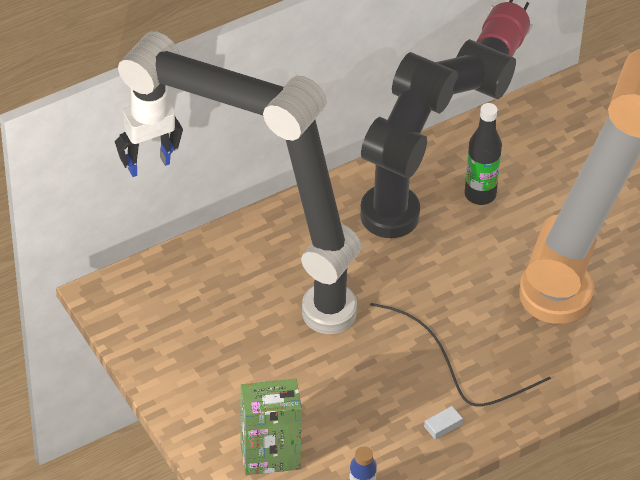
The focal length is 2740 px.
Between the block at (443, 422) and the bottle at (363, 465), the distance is 0.22 m.
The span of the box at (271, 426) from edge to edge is 0.10 m.
